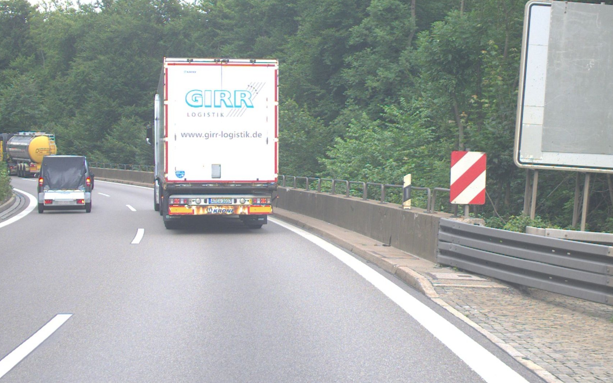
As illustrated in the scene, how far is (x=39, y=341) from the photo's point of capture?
36.5 ft

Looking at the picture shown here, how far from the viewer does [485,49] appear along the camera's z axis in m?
34.5

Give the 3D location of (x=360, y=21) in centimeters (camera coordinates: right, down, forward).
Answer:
(284, -898, 6567)

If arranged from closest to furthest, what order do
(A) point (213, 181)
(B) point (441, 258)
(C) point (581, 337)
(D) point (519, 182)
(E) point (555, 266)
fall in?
1. (C) point (581, 337)
2. (E) point (555, 266)
3. (B) point (441, 258)
4. (A) point (213, 181)
5. (D) point (519, 182)

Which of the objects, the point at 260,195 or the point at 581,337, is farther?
the point at 260,195

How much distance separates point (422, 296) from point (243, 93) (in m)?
12.6

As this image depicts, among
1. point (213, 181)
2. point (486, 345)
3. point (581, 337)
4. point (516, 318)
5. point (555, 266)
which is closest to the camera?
point (486, 345)

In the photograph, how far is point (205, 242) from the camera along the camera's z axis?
25.3 metres

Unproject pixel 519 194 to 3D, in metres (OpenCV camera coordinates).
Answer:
(5.64, 0.08, 32.87)

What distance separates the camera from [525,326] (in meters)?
12.5

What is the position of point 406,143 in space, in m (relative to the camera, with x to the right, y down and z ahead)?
(4.29, -2.04, 53.37)

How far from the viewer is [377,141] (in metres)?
53.8

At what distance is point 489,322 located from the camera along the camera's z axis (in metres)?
12.8

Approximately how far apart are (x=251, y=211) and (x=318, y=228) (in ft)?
10.2

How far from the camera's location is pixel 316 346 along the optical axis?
35.3 feet

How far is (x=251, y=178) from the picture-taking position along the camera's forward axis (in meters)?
27.0

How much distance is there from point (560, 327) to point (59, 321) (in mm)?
5096

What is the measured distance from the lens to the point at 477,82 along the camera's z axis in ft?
115

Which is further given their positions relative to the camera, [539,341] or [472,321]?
[472,321]

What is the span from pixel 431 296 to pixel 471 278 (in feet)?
4.05

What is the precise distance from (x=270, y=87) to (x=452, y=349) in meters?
16.7

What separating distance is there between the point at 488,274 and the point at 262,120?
1158 cm

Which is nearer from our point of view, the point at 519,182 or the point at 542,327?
the point at 542,327
